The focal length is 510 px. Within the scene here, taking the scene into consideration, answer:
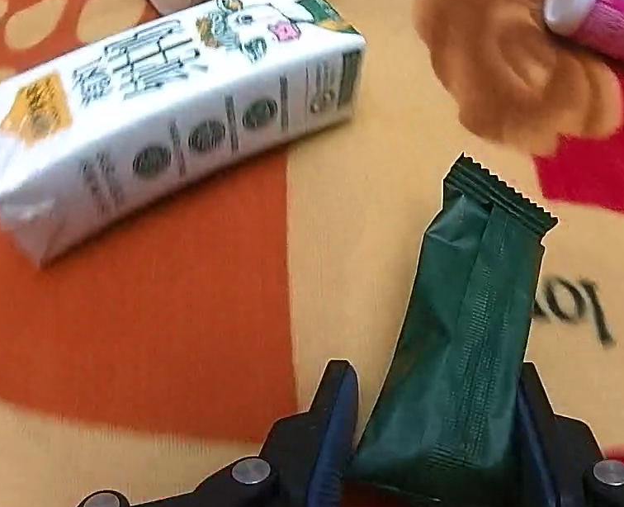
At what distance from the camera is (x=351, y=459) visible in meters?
0.100

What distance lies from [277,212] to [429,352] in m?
0.074

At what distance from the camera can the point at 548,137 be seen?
0.607 ft

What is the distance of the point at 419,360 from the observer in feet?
0.339

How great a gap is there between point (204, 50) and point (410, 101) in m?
0.085

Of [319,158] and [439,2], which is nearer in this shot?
[319,158]

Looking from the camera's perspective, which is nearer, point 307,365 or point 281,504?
point 281,504

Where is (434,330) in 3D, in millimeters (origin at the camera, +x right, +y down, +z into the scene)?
(26, 17, 105)

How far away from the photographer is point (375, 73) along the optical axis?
192 mm

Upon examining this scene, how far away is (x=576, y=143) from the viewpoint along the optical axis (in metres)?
0.185

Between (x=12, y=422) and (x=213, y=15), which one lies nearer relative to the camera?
(x=12, y=422)

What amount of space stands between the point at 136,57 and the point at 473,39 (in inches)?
5.93

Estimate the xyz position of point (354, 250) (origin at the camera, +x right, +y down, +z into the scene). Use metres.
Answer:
(0.013, -0.001, 0.155)

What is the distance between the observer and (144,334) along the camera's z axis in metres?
0.139

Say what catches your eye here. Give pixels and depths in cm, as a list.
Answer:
- green wrapper (470,328): 10.5 cm
- patterned blanket (189,344): 13.8 cm

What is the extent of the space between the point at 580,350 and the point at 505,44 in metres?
0.147

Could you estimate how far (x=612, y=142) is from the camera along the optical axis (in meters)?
0.188

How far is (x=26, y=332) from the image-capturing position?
0.443ft
